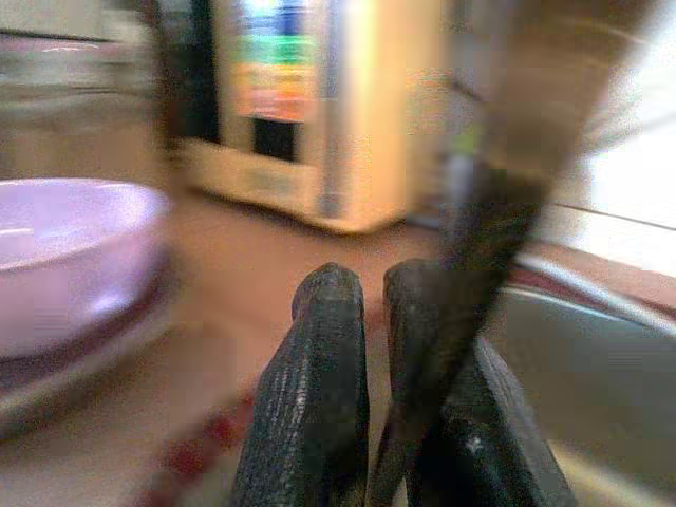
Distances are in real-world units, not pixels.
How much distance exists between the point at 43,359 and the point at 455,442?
20.8cm

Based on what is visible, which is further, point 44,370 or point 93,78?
point 93,78

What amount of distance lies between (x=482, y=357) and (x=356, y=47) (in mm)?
256

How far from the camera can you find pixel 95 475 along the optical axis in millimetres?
159

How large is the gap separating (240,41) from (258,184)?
0.11 meters

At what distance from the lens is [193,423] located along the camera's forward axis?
0.18 m

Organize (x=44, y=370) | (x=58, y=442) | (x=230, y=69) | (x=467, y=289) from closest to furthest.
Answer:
(x=467, y=289), (x=58, y=442), (x=44, y=370), (x=230, y=69)

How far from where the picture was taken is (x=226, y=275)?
0.984ft

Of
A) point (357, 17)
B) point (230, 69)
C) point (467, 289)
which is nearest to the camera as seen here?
point (467, 289)

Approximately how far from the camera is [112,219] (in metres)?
0.27

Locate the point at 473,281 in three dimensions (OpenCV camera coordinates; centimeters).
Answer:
(2.7, 0.6, 8.2)

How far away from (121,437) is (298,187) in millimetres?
214

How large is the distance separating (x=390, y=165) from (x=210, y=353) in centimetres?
19.5

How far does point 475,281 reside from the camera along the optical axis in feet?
0.27

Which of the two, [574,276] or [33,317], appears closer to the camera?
[33,317]

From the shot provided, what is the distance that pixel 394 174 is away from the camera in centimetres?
34.1

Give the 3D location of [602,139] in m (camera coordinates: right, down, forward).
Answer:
(0.216, -0.089, 0.340)

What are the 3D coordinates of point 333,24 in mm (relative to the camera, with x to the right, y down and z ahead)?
(-2, -149, 280)

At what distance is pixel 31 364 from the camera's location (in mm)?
195

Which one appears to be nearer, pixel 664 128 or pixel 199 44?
pixel 664 128

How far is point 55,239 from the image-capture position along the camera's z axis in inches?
10.50

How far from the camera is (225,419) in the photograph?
18.7cm

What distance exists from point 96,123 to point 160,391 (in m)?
0.23
